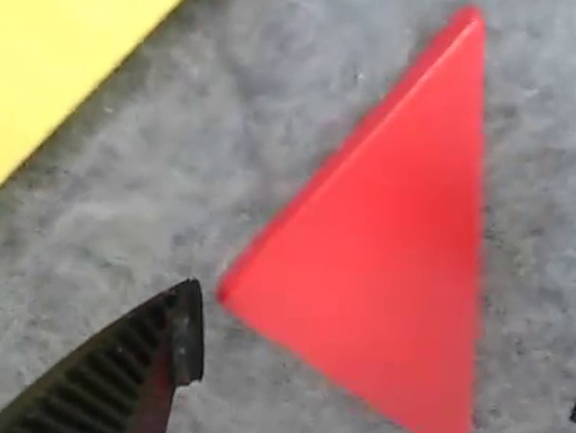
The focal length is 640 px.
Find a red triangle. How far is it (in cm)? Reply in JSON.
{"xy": [359, 279], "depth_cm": 12.5}
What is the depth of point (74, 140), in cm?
11.9
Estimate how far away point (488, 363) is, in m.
0.141
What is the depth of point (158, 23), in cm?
10.1
